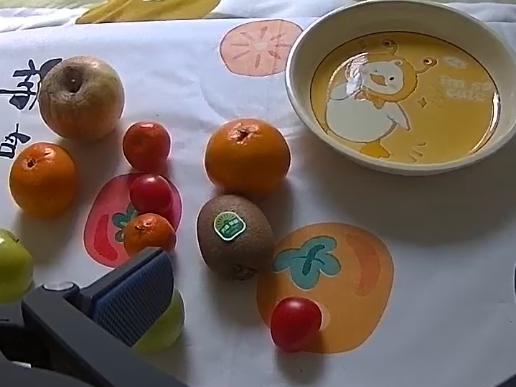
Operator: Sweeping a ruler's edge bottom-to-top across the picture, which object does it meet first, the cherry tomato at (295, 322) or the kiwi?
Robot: The cherry tomato
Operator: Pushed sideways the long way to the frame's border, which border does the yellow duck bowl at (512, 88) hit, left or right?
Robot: Left
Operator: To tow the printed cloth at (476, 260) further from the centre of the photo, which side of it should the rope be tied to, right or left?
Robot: Right
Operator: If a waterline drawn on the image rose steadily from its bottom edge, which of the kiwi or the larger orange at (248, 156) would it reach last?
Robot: The larger orange
